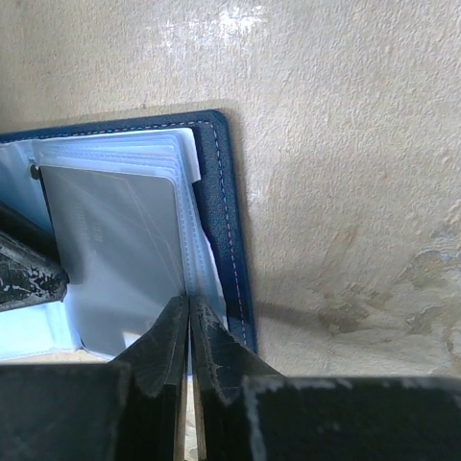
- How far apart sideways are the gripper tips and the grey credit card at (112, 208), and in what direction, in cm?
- left: 2.8 cm
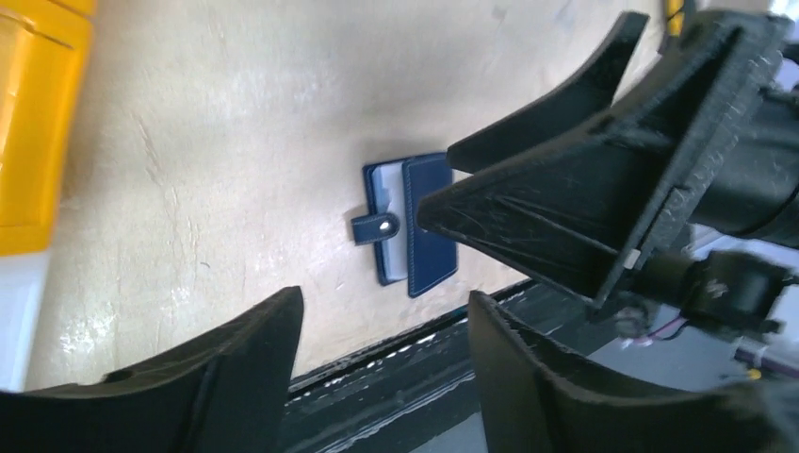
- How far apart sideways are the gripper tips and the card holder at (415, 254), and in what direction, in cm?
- right: 1.6 cm
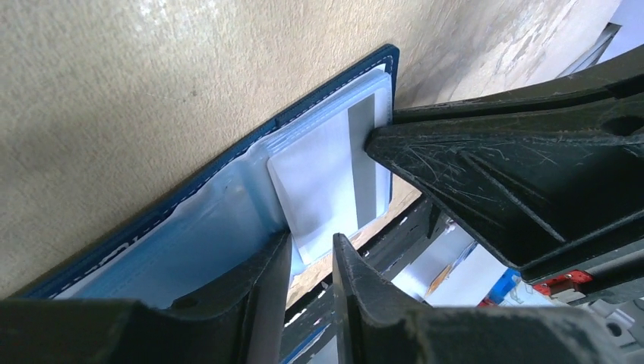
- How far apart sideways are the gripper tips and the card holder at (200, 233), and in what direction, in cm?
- left: 3.4 cm
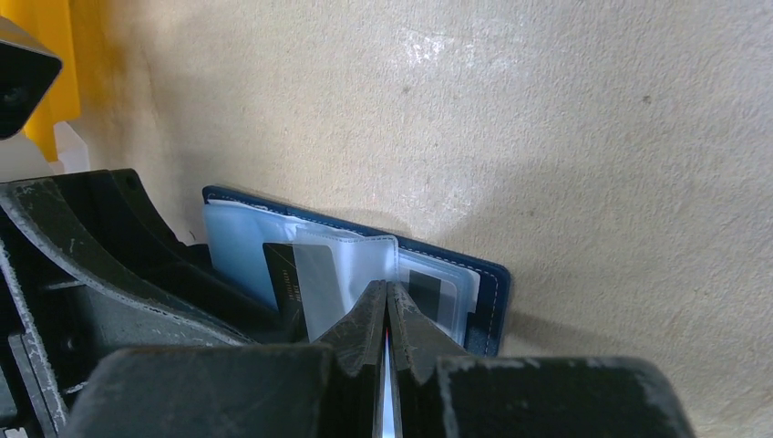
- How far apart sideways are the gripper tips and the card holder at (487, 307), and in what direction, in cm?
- right: 3.4 cm
